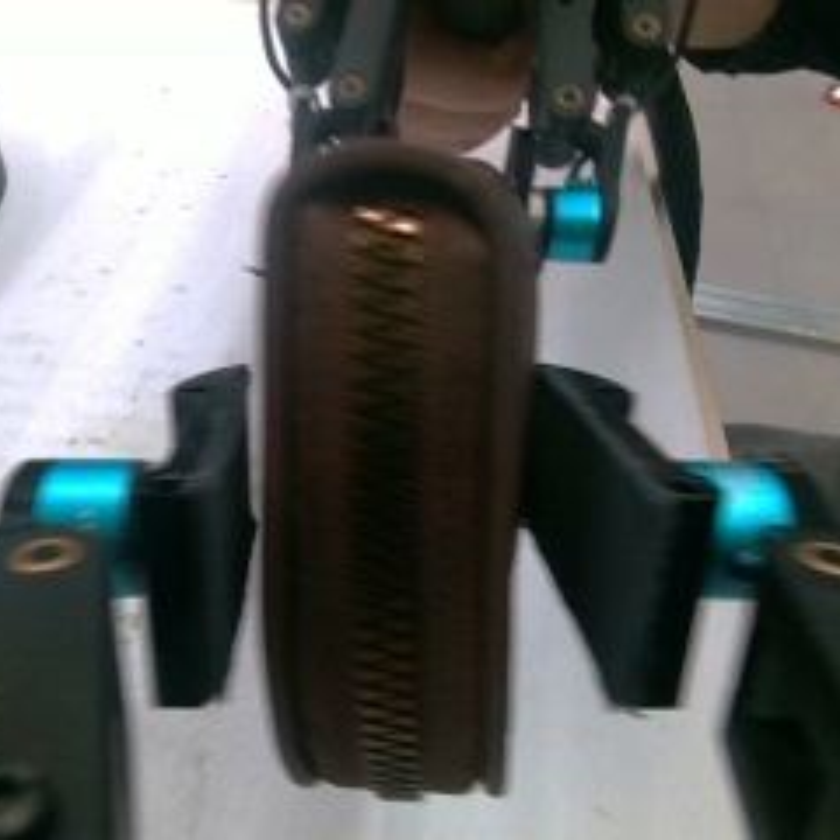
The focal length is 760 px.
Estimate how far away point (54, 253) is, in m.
0.305
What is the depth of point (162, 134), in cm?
36.6
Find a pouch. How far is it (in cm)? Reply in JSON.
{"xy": [397, 435], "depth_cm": 8.8}
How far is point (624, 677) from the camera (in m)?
0.085
